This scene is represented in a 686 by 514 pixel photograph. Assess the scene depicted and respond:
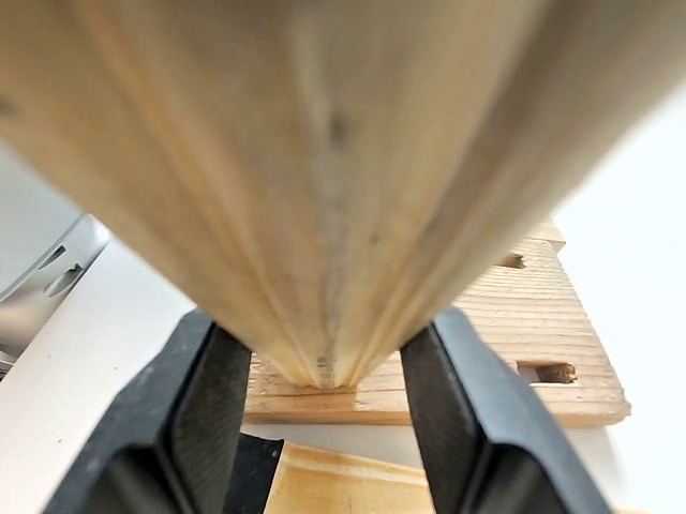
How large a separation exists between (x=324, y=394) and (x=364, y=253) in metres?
0.074

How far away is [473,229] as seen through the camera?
0.167 feet

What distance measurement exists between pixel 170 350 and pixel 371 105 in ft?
0.191

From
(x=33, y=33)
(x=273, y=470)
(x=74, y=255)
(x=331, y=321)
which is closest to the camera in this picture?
(x=33, y=33)

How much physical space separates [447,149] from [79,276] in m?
0.240

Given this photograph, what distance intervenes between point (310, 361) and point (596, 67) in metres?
0.071

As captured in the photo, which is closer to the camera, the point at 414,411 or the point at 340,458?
the point at 414,411

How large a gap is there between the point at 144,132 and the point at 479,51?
38 mm

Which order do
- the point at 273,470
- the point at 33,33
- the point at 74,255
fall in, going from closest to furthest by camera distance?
1. the point at 33,33
2. the point at 273,470
3. the point at 74,255

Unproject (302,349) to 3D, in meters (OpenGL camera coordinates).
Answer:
(-0.008, -0.017, -0.073)

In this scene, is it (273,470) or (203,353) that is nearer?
(203,353)

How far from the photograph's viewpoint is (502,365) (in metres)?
0.063

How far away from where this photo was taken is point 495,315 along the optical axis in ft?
0.441

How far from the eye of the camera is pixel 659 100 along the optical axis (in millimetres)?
39

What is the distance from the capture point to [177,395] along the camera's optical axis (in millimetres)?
59

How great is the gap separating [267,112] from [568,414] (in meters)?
0.138

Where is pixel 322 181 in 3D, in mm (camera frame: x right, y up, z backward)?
(-2, 12, -42)

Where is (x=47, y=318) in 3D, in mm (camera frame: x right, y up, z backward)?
(-166, -25, -187)

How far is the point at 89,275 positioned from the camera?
0.205m

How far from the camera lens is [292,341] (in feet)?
0.228

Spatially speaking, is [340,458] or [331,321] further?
[340,458]

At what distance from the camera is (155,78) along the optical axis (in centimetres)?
3.4

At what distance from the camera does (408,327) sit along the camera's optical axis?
7.0 cm
